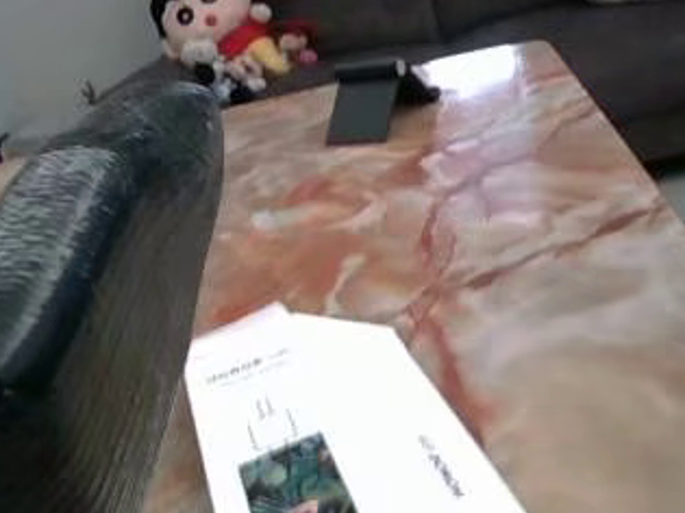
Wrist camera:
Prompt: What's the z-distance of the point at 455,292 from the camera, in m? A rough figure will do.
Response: Close to 0.50 meters.

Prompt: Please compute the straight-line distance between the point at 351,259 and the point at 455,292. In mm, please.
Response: ~95 millimeters

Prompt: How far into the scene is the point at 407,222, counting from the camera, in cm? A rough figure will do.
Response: The depth is 60 centimeters.

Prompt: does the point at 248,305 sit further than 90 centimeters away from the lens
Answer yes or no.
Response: no

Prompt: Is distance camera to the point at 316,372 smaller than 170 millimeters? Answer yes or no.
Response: no

